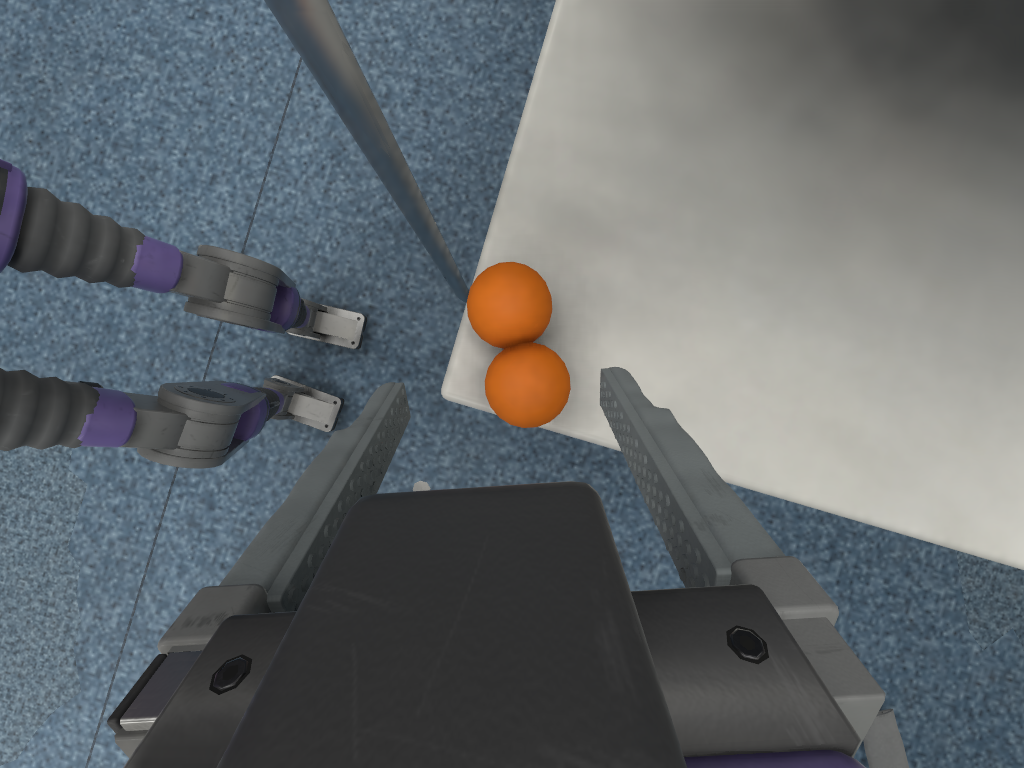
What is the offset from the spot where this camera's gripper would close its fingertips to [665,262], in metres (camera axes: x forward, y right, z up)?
(0.149, 0.126, 0.101)

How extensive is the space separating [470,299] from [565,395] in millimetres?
92

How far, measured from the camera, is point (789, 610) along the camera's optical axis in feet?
0.210

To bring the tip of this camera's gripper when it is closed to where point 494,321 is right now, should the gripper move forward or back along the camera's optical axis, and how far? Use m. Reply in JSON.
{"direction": "forward", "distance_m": 0.094}

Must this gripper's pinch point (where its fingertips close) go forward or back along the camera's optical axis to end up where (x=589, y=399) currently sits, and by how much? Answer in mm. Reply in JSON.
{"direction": "forward", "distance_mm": 148}

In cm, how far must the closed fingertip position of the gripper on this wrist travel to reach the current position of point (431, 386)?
80.4

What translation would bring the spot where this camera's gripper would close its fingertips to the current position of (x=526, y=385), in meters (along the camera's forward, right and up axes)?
(0.087, 0.013, 0.003)

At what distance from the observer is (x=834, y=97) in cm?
31.8

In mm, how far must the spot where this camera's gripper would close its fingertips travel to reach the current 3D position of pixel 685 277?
223

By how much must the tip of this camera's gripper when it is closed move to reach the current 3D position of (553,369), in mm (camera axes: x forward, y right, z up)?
(93, 31, 13)

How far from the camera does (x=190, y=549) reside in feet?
3.123

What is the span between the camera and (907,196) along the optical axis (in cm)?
31.5

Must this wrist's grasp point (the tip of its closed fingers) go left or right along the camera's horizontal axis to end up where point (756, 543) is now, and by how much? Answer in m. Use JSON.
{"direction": "right", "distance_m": 0.051}

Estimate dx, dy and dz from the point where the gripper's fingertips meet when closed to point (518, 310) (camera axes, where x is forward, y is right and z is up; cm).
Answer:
(9.0, 0.8, 5.1)

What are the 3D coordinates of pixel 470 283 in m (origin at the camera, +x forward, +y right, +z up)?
(0.953, -0.099, 0.240)

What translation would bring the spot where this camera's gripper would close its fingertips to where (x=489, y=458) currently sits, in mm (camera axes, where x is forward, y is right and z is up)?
(777, -50, -173)

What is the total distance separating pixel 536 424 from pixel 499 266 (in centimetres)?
11.0

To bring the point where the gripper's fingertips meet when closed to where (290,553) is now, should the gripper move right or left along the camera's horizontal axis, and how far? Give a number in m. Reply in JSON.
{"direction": "left", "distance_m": 0.043}

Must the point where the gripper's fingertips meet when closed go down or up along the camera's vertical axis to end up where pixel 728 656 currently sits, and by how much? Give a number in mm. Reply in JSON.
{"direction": "down", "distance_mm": 30}

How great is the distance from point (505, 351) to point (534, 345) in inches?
0.80
